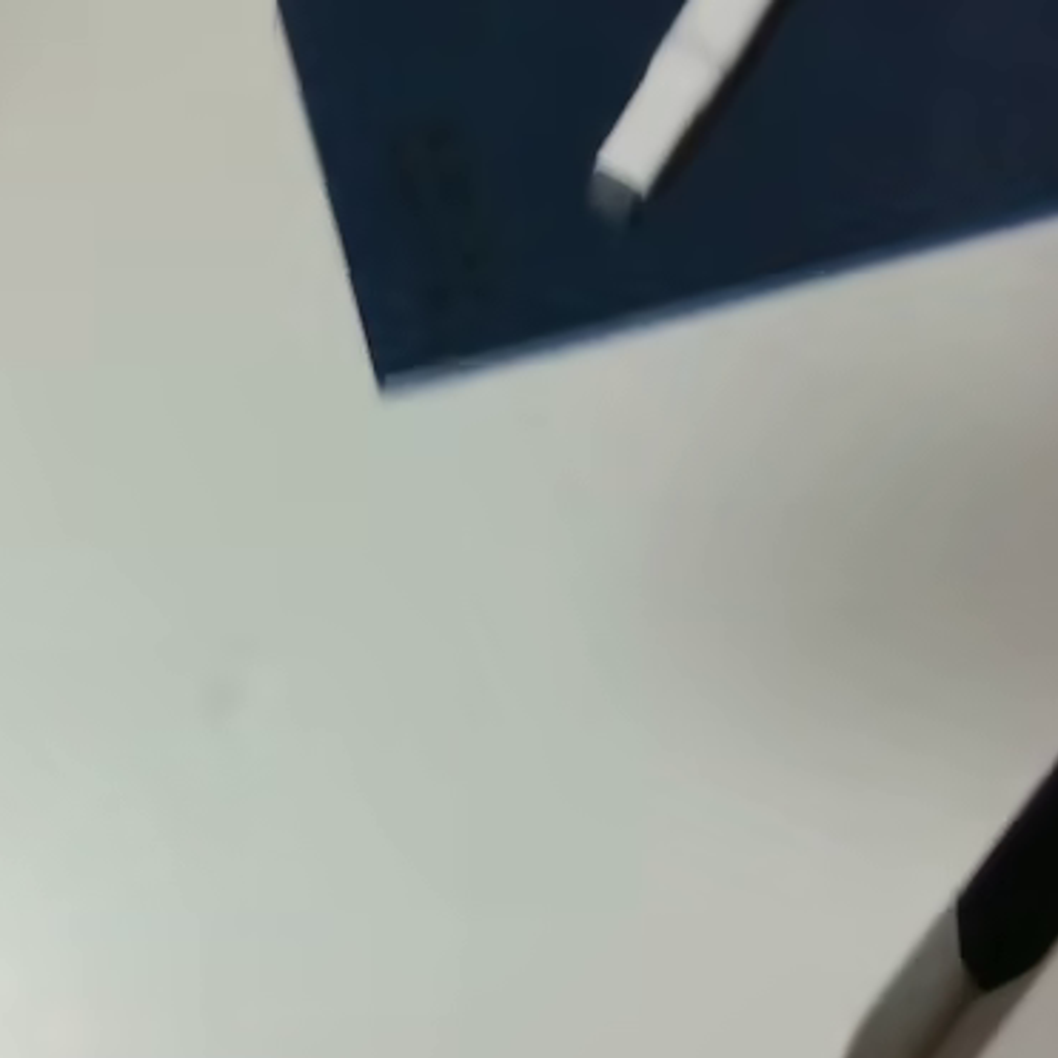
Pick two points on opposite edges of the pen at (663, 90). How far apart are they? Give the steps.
Real span ≈ 1.5 cm
Edges: (642, 77), (700, 114)
Apparent span = √((700 − 642)² + (114 − 77)²) = 69 px
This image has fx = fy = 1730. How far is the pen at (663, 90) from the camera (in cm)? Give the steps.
Depth = focal length × real span / apparent span = 1730 × 1.5 / 69 = 37.6 cm
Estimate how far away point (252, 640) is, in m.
0.410
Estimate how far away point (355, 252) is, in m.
0.409
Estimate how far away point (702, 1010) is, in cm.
40.3
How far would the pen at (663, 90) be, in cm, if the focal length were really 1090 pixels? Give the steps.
Depth = focal length × real span / apparent span = 1090 × 1.5 / 69 = 23.7 cm
